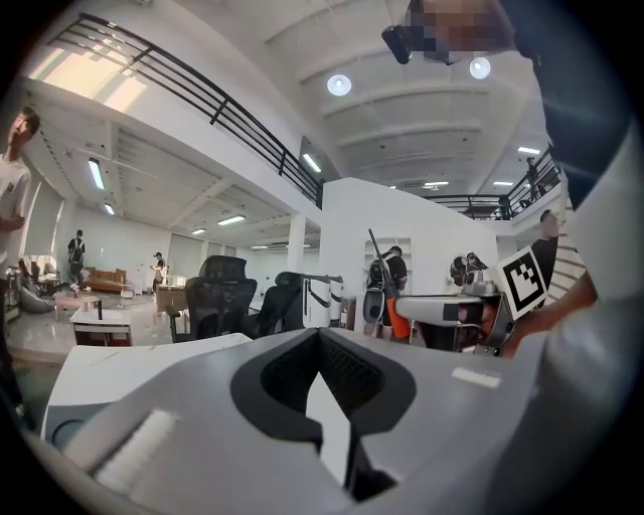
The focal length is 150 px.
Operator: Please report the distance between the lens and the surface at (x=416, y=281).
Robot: approx. 261.7 cm
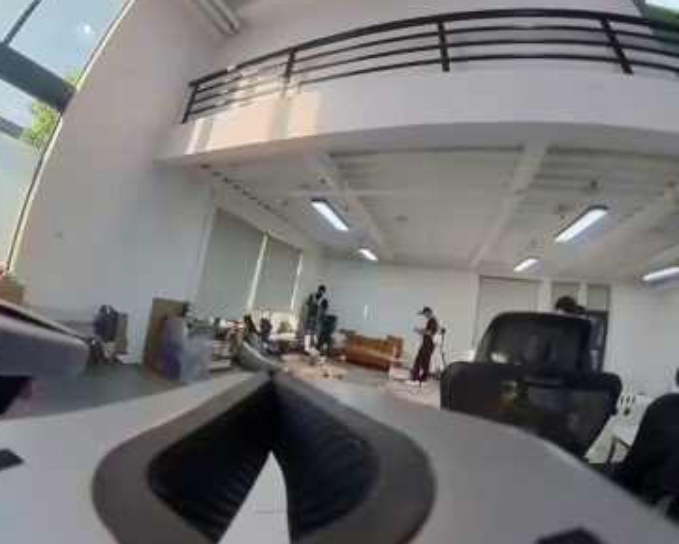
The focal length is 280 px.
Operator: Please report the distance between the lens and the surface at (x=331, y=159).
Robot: approx. 291.1 cm
